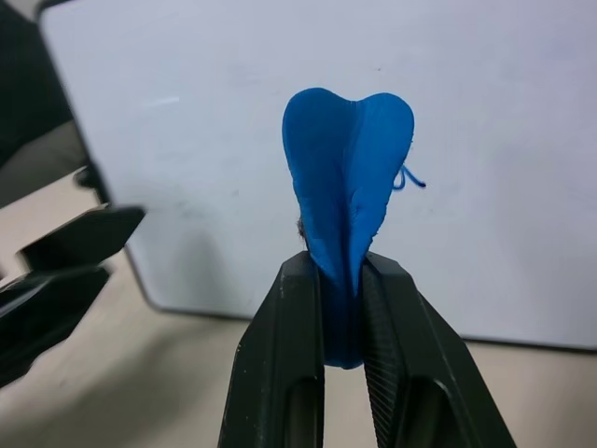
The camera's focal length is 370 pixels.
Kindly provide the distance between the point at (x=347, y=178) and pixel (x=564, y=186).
122 millimeters
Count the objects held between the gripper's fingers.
There is one object held between the fingers.
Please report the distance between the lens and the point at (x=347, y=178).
91 millimeters
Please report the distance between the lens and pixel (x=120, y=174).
239 millimeters
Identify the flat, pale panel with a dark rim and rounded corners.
It is a whiteboard.
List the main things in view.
whiteboard, blue cloth-like object, dark gripper fingers
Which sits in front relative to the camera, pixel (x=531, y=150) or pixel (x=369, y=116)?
pixel (x=369, y=116)
